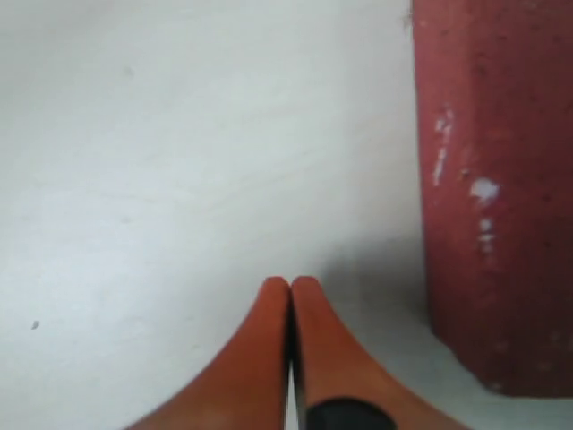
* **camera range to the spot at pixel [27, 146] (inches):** 6
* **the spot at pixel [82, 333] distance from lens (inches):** 6
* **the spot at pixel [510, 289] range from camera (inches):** 4
